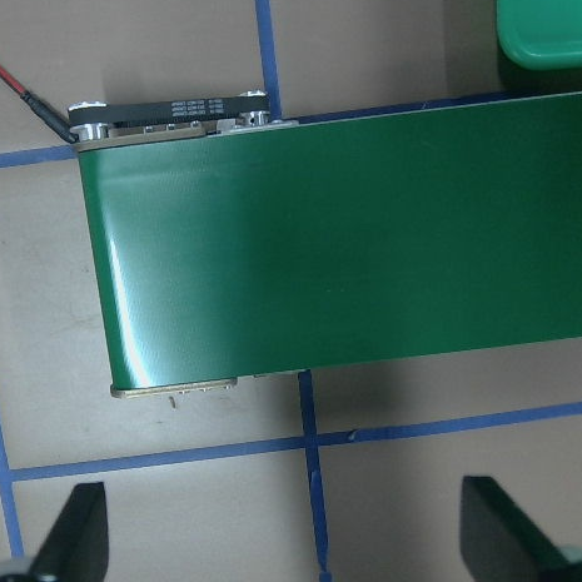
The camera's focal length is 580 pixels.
**left or right of the jaws: the black connector at [53, 119]
Answer in a sentence.**
The black connector at [53, 119] is positioned to the gripper's left.

